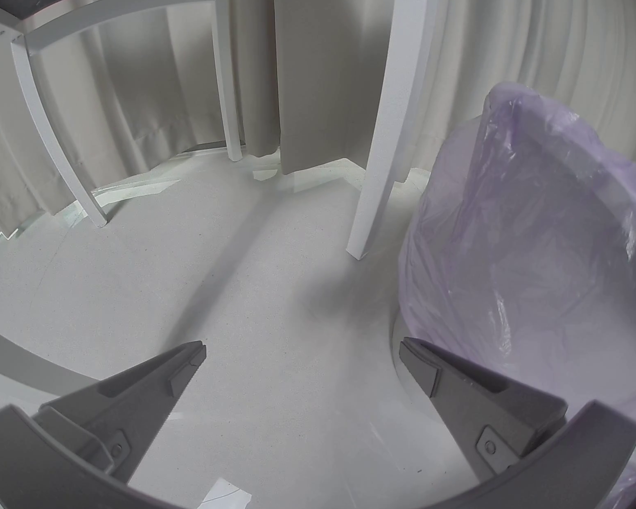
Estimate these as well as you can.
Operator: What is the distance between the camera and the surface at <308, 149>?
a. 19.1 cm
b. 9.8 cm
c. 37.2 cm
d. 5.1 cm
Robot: c.
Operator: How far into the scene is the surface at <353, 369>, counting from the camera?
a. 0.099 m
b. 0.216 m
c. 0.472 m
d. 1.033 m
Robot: b.
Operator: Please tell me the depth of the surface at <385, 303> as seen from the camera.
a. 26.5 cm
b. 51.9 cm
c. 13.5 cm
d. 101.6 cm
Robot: a.
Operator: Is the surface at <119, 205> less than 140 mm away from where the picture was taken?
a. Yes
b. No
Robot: b.
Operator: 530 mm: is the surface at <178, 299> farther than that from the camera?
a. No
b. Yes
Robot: a.
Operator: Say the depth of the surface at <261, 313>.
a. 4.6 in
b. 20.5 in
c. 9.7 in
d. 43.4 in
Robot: c.
